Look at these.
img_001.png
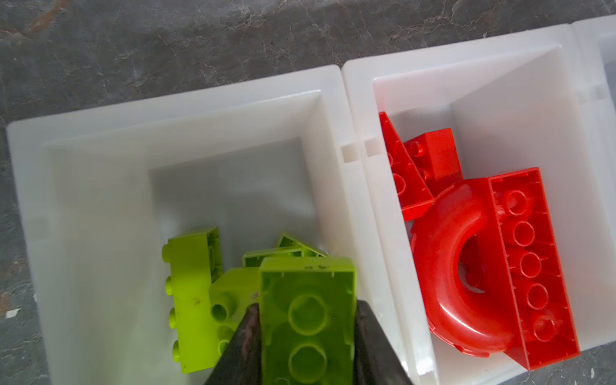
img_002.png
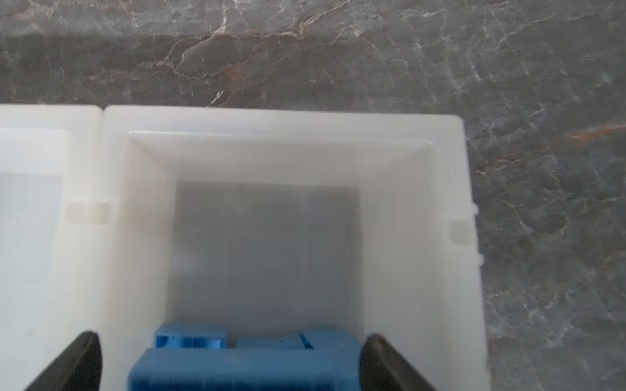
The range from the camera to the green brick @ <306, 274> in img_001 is 81 millimetres.
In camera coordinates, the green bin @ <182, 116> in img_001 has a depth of 94 millimetres.
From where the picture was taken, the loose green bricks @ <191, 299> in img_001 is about 133 millimetres away.
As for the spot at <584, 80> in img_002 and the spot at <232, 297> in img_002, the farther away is the spot at <584, 80> in img_002.
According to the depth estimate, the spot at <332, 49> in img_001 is 183 millimetres from the camera.
